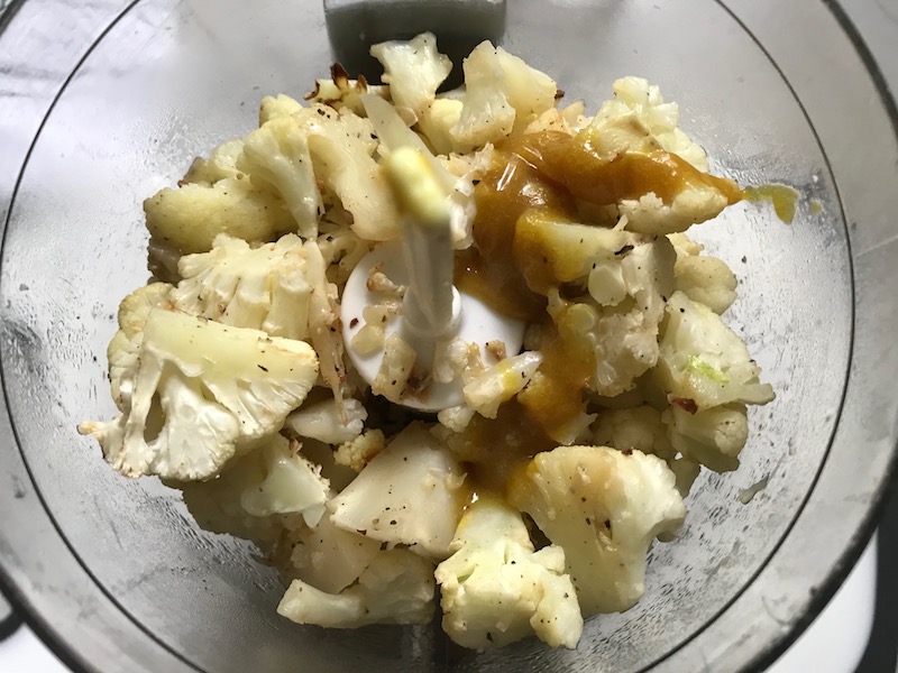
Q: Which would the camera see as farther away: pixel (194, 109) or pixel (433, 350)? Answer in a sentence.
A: Pixel (194, 109) is further.
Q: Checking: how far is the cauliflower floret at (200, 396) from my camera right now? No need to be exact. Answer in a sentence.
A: It's 25 cm away.
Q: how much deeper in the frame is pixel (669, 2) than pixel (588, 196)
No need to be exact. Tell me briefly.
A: Roughly 6 cm farther from the camera.
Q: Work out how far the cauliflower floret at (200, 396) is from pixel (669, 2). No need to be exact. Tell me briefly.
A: About 17 cm.
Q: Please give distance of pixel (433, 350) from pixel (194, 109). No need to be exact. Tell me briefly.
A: Just about 12 cm.
